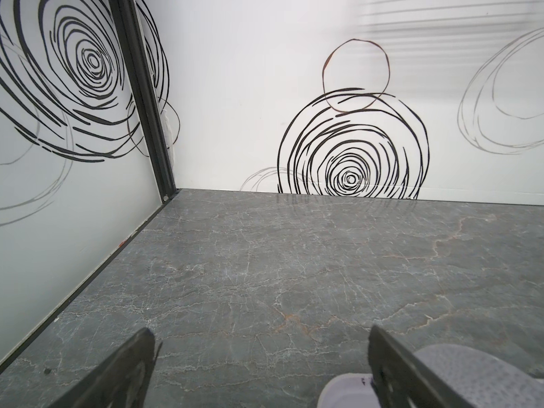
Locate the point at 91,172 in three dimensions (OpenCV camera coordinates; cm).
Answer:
(-29.9, -4.8, 36.5)

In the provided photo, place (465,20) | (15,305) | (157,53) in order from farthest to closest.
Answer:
(157,53) > (465,20) > (15,305)

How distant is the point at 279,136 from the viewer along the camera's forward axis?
1.665 feet

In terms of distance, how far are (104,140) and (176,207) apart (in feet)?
0.532

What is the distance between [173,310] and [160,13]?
1.636 feet

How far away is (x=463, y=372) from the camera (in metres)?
0.113

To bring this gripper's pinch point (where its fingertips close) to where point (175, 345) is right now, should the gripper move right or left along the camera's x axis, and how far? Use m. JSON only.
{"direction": "left", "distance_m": 0.092}

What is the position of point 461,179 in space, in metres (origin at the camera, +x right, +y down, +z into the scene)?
(0.393, -0.048, 0.493)

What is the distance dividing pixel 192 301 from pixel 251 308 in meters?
0.071

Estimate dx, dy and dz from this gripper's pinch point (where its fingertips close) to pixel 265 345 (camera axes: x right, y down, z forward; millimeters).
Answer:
(-2, 79, 132)

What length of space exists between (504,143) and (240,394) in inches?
23.68

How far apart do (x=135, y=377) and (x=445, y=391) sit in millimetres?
96

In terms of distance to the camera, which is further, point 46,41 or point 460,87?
point 460,87

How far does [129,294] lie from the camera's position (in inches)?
10.74

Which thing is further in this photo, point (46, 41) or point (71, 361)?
point (46, 41)

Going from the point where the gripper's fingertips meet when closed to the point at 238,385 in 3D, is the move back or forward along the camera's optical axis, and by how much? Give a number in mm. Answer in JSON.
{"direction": "forward", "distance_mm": 103}

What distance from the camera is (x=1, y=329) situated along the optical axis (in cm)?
25.1

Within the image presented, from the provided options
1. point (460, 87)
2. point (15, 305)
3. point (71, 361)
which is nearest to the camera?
point (71, 361)

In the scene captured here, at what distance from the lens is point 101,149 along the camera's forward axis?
1.250 feet

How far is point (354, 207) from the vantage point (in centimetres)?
44.9

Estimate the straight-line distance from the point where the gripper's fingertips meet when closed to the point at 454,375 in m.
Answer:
0.097

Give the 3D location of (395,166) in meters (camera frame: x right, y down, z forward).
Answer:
(0.263, -0.074, 0.503)

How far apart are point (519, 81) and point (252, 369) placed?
599mm

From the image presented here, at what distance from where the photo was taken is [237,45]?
443 millimetres

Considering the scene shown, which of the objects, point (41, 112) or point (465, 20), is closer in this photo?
point (41, 112)

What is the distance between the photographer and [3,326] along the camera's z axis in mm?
253

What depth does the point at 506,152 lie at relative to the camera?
465 mm
